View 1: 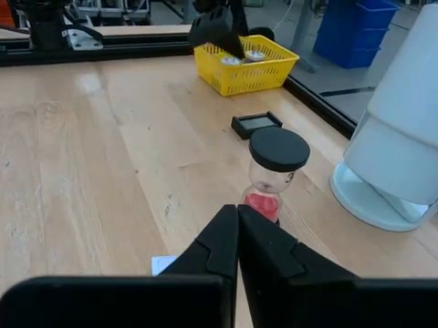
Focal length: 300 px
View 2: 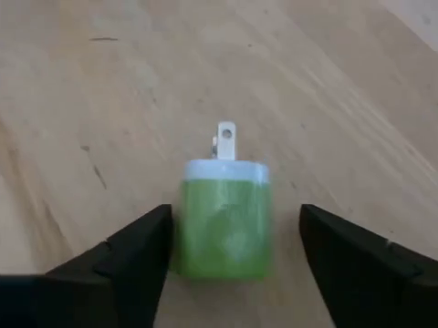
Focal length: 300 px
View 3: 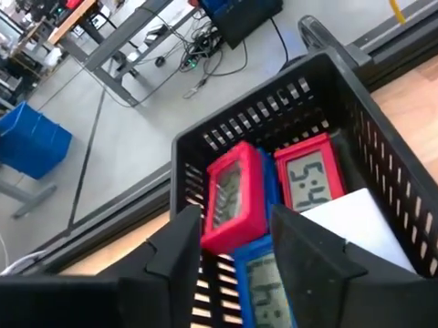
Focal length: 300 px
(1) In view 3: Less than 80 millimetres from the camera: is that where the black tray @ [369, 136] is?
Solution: No.
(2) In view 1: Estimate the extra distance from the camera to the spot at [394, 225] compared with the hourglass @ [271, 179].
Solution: About 72 millimetres.
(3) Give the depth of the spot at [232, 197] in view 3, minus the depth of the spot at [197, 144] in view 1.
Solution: -207 millimetres.
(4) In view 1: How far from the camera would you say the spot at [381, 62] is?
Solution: About 3117 millimetres.
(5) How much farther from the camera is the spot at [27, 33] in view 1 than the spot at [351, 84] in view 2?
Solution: 384 millimetres.
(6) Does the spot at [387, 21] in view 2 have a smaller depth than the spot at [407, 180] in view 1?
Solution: Yes.
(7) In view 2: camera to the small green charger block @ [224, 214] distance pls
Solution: About 90 millimetres.
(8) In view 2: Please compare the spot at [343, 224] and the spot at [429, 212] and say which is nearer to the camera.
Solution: The spot at [343, 224].
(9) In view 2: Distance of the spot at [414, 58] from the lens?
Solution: About 151 millimetres.
